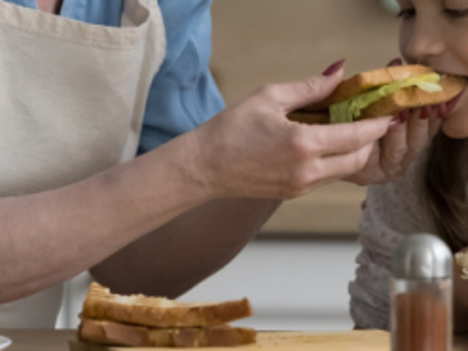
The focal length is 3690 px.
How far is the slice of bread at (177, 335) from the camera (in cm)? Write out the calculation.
Edges: (77, 331), (256, 339)
Real size ≈ 12.5 cm
Apparent size = √((256 − 77)² + (339 − 331)²) = 179 px
Depth = focal length × real size ÷ apparent size = 3690 × 12.5 ÷ 179 = 257.7 cm
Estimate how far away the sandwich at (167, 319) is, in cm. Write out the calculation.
Edges: (80, 314), (255, 332)
Real size ≈ 12.2 cm
Apparent size = √((255 − 80)² + (332 − 314)²) = 176 px
Depth = focal length × real size ÷ apparent size = 3690 × 12.2 ÷ 176 = 255.8 cm
